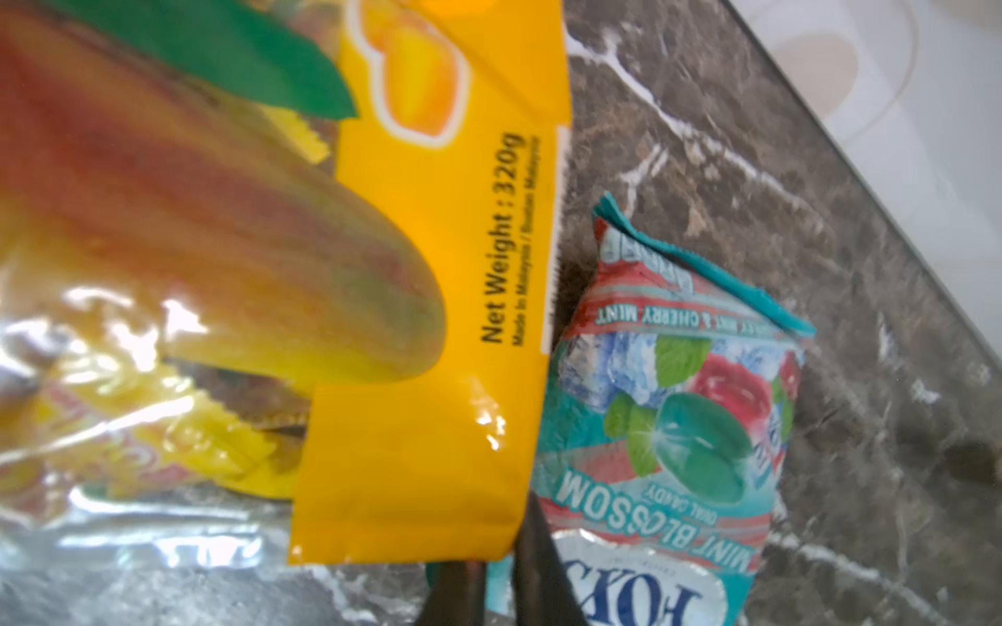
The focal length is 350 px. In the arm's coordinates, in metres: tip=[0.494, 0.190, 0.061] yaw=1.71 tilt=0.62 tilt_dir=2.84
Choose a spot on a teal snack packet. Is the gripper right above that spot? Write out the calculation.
Teal snack packet: pixel (676, 363)
Where the gripper would land: (496, 510)
Error right in the image ≈ 0.068 m
Error up in the image ≈ 0.035 m
Image right, in the arm's axes = (cos(yaw), sin(yaw)) = (cos(1.71), sin(1.71)) = (-0.139, 0.990)
Image up, in the arm's axes = (-sin(yaw), cos(yaw)) = (-0.990, -0.139)
Move = error right × image right + error up × image up = 0.068 × (-0.139, 0.990) + 0.035 × (-0.990, -0.139) = (-0.044, 0.062) m
Goal = tip + move = (0.494, 0.190) + (-0.044, 0.062) = (0.450, 0.252) m
Length of the move = √((-0.044)² + 0.062²) = 0.076 m
Lined up (within 0.02 m)? 0.076 ≥ 0.02, so no
